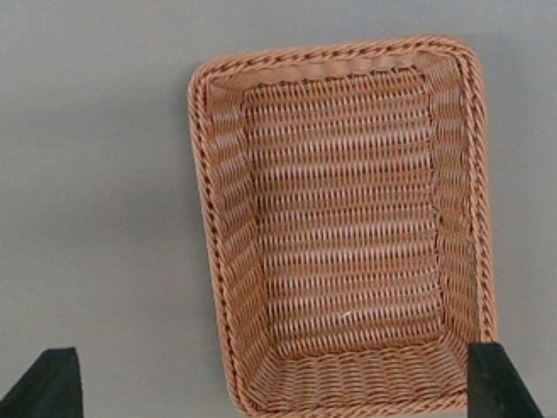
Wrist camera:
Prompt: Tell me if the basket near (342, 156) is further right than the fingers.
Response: yes

